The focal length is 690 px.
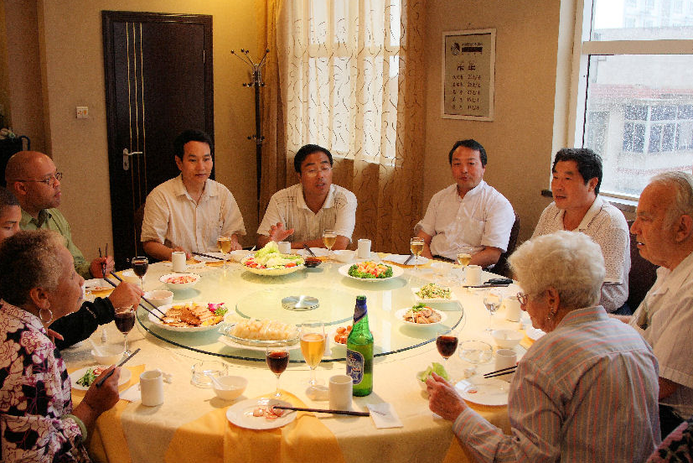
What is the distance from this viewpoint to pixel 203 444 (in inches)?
69.1

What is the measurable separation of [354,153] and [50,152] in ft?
8.54

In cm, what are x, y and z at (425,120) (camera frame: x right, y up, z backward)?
(57, 80, -501)

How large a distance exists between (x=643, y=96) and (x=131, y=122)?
13.6 feet

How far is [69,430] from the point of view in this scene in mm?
1726

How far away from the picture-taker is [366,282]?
2.99m

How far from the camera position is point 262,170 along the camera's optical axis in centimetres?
644

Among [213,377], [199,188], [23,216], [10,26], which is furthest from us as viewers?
[10,26]

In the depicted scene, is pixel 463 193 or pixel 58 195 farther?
pixel 463 193

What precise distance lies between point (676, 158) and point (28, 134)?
5.06 meters

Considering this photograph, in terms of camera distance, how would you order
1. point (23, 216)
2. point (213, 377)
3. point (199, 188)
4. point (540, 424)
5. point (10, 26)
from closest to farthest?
point (540, 424) → point (213, 377) → point (23, 216) → point (199, 188) → point (10, 26)

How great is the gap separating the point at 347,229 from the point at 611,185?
1.59 meters

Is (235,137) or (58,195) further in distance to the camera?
(235,137)

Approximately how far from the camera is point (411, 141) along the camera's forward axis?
16.3 feet

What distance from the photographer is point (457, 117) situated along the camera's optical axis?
4767mm

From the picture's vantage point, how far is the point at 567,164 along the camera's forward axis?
10.9ft

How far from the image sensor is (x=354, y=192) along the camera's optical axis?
5380mm

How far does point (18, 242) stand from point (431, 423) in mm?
1178

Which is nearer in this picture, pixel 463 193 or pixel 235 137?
pixel 463 193

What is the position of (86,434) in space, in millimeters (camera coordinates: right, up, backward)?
(-691, -541, -1796)

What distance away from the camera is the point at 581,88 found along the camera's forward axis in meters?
4.17

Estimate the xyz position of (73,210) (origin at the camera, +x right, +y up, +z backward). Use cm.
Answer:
(-237, 19, -589)

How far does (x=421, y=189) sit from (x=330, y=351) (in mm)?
3071
